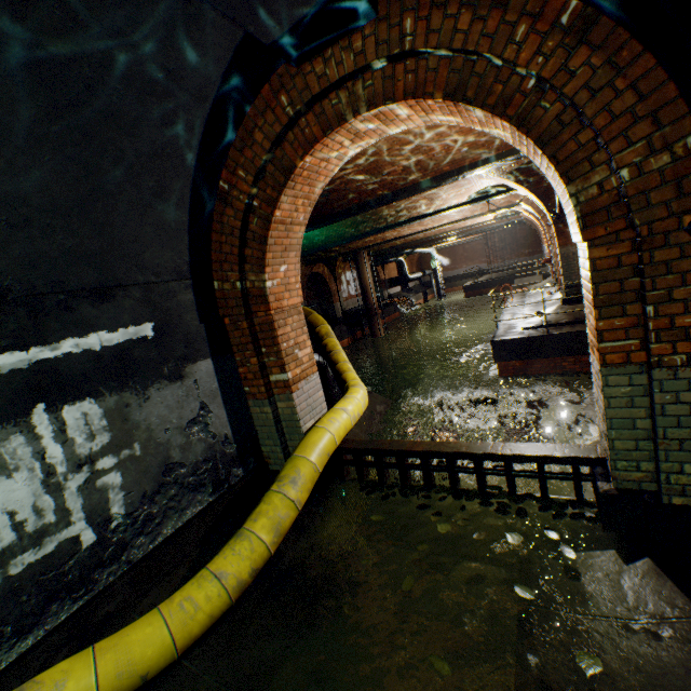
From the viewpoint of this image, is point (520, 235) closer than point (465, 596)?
No

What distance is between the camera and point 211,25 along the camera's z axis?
2.53 metres

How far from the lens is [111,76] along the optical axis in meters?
2.45

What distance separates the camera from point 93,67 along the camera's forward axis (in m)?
2.34

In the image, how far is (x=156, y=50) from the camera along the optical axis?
98.0 inches

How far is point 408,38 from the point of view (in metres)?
2.67

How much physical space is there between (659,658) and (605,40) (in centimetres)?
377

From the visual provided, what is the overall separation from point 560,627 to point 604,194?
3.07 metres

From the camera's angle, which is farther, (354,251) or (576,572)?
(354,251)

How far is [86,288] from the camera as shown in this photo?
303cm

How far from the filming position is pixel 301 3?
2436 millimetres

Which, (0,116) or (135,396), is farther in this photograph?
(135,396)

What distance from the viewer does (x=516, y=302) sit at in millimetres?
16281

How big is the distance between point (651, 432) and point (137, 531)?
456 centimetres

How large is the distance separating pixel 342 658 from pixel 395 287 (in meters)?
36.6

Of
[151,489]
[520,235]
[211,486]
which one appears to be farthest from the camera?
[520,235]

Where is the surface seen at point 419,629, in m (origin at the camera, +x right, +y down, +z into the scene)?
(0.59, 2.26, 2.75)

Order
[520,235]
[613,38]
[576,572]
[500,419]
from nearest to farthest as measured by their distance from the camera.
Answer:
[613,38] < [576,572] < [500,419] < [520,235]

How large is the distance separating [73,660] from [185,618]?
690mm

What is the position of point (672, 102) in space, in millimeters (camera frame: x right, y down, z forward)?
(1988, -1482, 2104)

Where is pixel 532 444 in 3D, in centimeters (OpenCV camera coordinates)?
(195, 103, 360)

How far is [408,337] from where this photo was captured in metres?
33.5

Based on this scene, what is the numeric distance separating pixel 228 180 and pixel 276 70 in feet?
3.75
